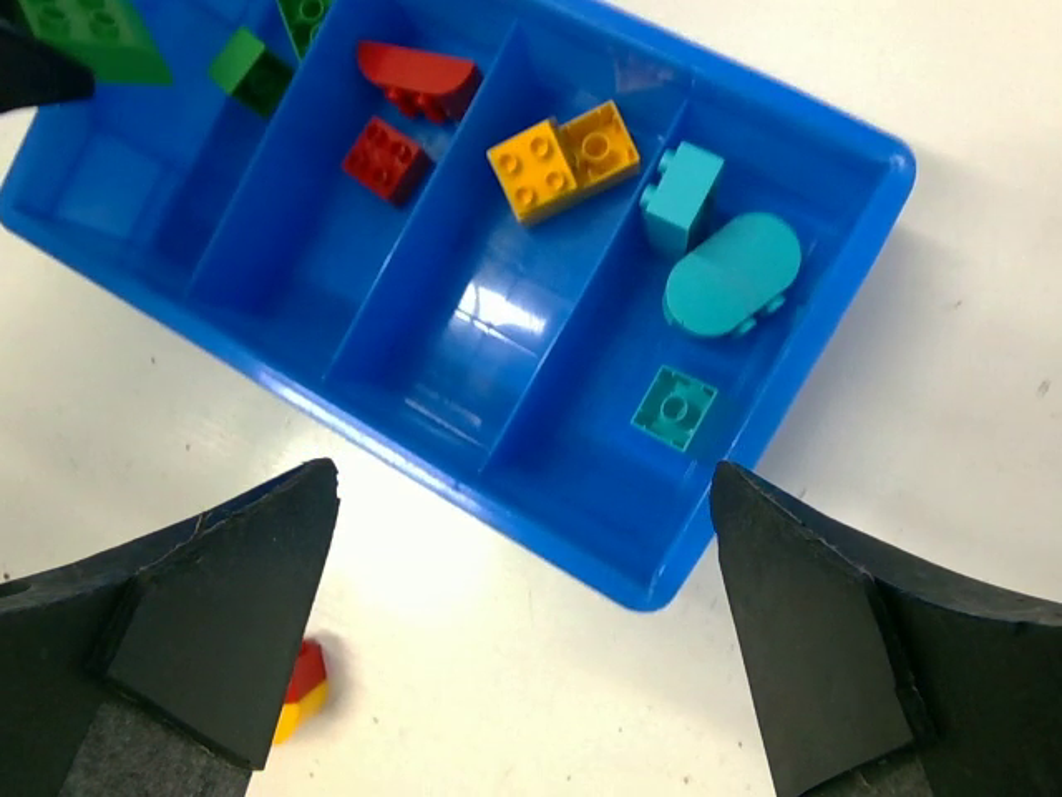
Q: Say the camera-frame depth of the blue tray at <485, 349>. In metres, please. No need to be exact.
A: Somewhere near 0.34 m.
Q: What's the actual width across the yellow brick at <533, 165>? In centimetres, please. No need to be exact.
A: Best guess: 3 cm.
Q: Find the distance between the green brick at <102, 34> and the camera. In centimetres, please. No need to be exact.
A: The camera is 25 cm from the green brick at <102, 34>.
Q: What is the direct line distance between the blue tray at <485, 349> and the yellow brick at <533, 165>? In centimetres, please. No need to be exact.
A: Straight line: 10 cm.
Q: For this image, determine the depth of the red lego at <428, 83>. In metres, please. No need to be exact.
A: That's 0.31 m.
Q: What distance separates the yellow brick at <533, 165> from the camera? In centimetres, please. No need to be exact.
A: Somewhere near 29 cm.
